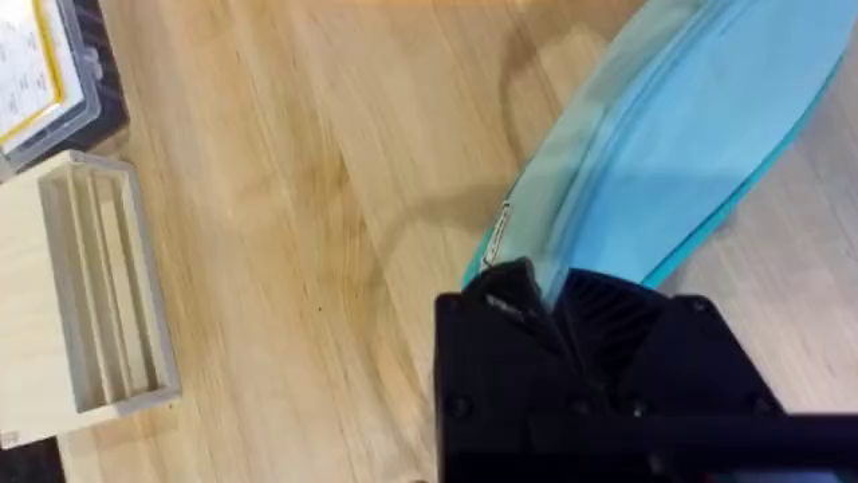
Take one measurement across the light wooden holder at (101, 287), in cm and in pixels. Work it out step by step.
Real size ≈ 18.5 cm
Edges: (39, 166), (93, 424)
Size in the image = √((93 - 39)² + (424 - 166)²) = 264 px
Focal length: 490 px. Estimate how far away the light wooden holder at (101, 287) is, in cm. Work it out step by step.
Distance = focal length × real size / size in the image = 490 × 18.5 / 264 = 34.3 cm
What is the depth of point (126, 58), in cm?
40.5
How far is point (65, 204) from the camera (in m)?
0.350
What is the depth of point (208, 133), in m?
0.369
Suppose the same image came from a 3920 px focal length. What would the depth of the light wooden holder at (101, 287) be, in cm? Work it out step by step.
Distance = focal length × real size / size in the image = 3920 × 18.5 / 264 = 274.7 cm
